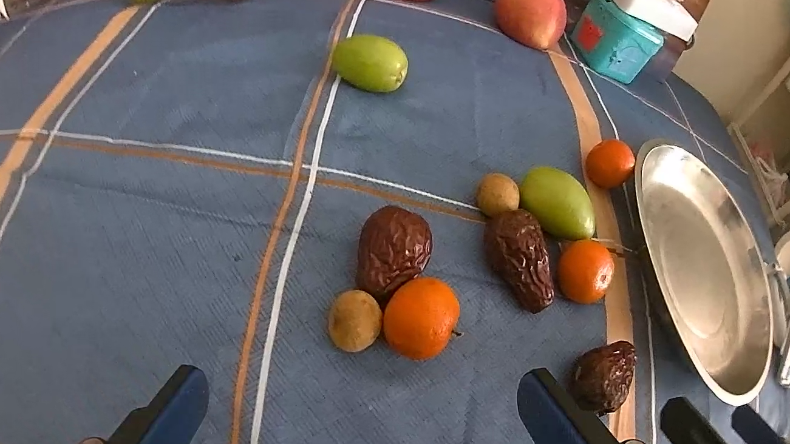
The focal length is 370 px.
Check whether the width of the small brown fruit at column 355, row 321 is under 12 millimetres.
Answer:
nope
Measure the blue checked tablecloth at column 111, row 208 to the lone green fruit at column 370, row 63, straight line. (Unit: mm) Just the number.
Answer:
177
Can you tell how far the small brown fruit at column 355, row 321 is from the camera? (Unit: mm) Just the number.
Answer:
152
How distant is the small brown fruit at column 355, row 321 from the wrinkled dark date at column 393, row 249? (Unit: mm) Just the number.
Answer:
35
Say which is more distant from the camera: the blue checked tablecloth or the lone green fruit at column 370, row 63.
Answer:
lone green fruit
How far back from the lens is the wrinkled dark date? (Unit: mm) Just the number.
Answer:
161
